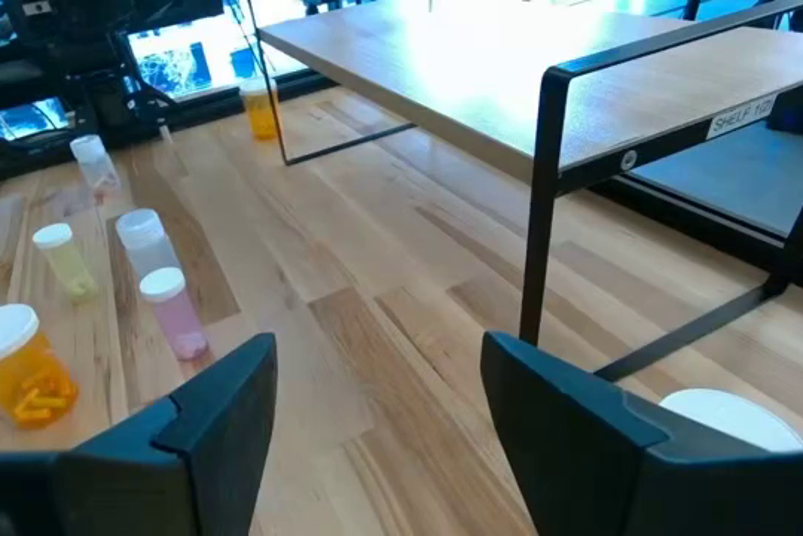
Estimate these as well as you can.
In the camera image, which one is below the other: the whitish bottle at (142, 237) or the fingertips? the fingertips
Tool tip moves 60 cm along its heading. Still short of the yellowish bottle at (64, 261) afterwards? no
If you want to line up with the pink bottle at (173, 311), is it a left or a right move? left
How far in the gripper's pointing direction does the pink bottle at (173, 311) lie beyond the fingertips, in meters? 0.174 m
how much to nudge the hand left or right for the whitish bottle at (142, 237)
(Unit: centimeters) left 15.9 cm
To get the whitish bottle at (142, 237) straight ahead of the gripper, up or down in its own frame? down
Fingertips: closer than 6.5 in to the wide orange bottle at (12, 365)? no
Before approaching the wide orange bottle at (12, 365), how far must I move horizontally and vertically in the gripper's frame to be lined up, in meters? left 0.193 m, down 0.086 m
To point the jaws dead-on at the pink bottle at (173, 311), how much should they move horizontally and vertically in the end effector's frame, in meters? left 0.114 m, down 0.073 m
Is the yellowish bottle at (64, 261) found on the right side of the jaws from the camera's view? no
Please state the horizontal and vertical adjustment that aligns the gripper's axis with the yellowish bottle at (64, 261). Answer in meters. left 0.226 m, down 0.068 m
